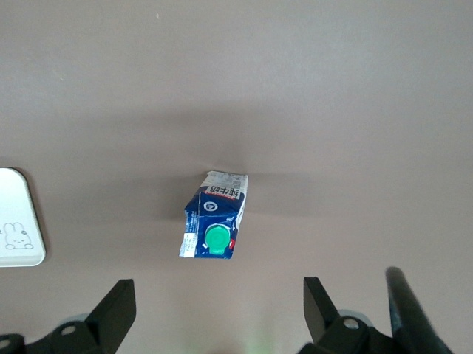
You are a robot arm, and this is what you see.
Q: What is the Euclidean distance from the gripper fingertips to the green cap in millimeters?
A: About 205 millimeters
